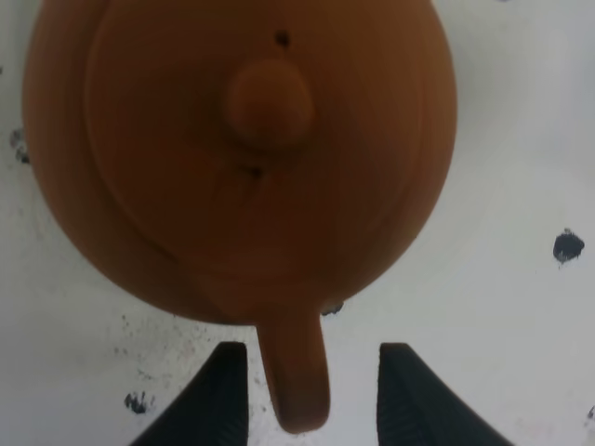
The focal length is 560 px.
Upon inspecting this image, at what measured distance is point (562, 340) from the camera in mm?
182

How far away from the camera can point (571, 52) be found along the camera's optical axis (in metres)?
0.17

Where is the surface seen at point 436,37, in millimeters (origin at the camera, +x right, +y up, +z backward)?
(40, 51, -161)

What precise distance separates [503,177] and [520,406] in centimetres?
7.3

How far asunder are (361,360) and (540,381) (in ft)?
0.20

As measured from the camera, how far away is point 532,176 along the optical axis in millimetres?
175

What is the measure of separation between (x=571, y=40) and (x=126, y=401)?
170 millimetres

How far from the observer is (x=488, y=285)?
0.579 ft

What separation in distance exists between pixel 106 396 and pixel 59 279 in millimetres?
36

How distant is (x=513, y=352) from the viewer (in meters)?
0.18

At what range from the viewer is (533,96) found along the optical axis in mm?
172

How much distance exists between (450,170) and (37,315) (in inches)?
4.95

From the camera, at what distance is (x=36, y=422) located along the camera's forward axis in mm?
161

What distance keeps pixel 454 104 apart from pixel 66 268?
0.394 ft

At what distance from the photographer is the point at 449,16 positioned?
0.17 m

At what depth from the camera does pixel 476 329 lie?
0.581 ft

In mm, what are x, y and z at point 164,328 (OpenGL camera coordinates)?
(-38, -31, -163)

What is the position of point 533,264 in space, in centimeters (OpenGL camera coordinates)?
(7.4, -1.4, -17.8)
